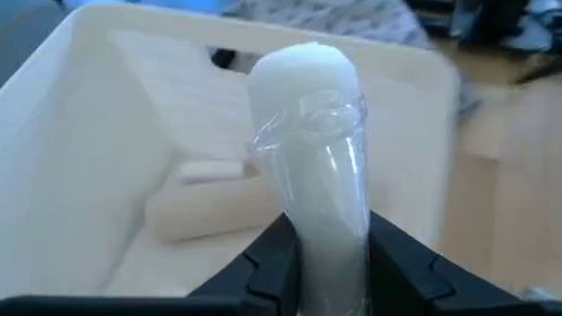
<question>I need to know: is pixel <114, 291> over 0.29 meters from the camera? Write 1 for yes and 0 for no.</question>
<answer>1</answer>
<question>How far does the camera sit from pixel <221, 104> in metres?</question>
<answer>0.35 meters</answer>
<question>I'd like the distance from the camera to the plastic-wrapped gauze roll at <314, 160>. (in metres)</question>
<answer>0.09 meters</answer>
<question>For this photo, is pixel <539, 49> or pixel <248, 232> closer to the camera?</question>
<answer>pixel <248, 232></answer>
